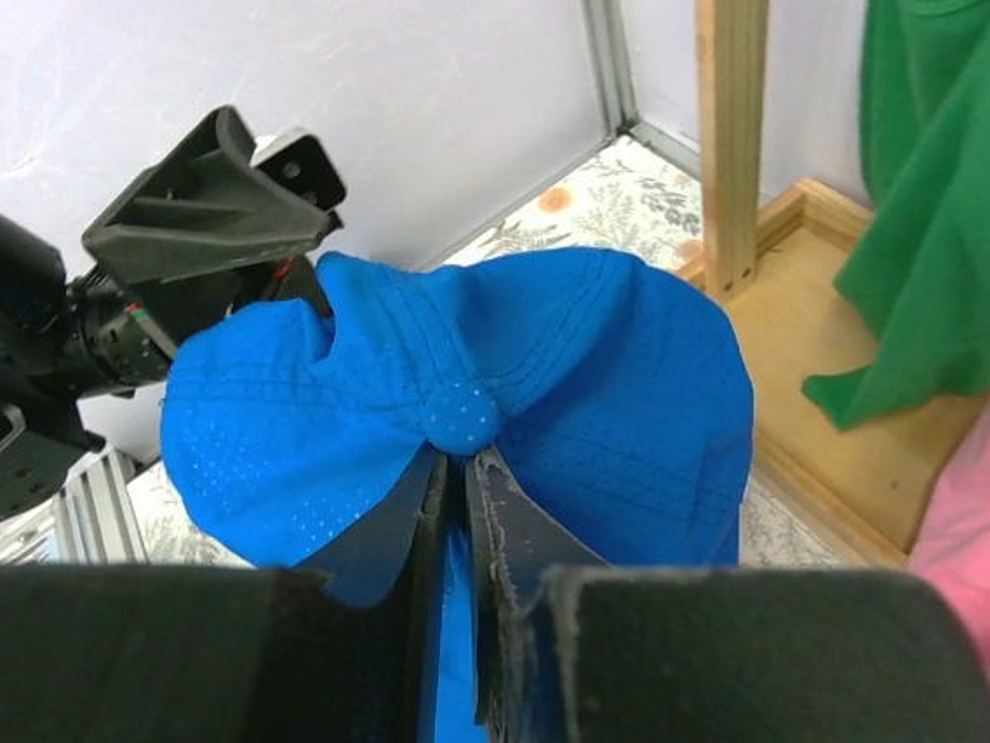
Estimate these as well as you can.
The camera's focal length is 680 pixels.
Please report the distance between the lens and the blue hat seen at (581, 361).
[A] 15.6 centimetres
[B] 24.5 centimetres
[A]
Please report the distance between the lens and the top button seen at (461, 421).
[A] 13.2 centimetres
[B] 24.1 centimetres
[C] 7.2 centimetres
[A]
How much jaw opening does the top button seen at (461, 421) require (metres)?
0.015 metres
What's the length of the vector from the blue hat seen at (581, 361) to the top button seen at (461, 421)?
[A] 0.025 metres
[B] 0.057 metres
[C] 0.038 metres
[C]
